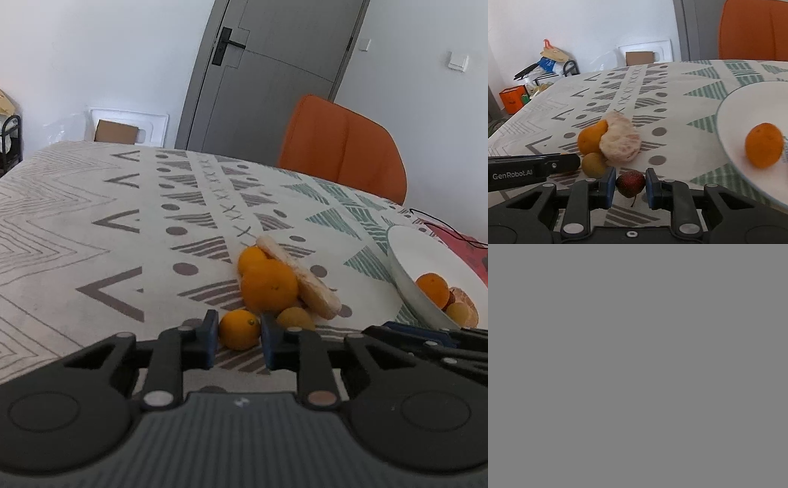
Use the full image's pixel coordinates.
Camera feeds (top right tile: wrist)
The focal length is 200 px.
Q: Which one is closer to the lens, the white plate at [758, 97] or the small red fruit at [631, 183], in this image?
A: The small red fruit.
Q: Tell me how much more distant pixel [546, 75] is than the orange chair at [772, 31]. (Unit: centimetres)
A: 113 cm.
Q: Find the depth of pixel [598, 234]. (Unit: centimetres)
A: 5 cm.
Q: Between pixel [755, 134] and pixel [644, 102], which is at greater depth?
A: Pixel [644, 102].
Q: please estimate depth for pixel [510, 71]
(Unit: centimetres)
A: 203 cm.
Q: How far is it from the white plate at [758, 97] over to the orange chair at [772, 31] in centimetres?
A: 55 cm.
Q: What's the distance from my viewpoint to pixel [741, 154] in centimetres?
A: 16 cm.
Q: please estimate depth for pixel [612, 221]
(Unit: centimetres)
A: 16 cm.
